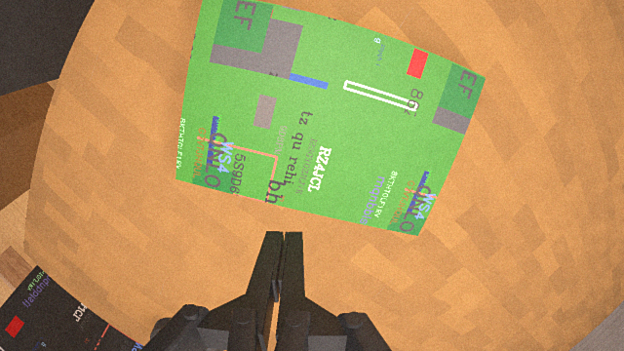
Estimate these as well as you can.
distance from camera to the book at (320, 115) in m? 0.175 metres
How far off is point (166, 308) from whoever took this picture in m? 0.272 metres
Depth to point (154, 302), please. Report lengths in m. 0.269 metres
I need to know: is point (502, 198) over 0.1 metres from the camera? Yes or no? yes
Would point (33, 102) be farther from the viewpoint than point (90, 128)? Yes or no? yes
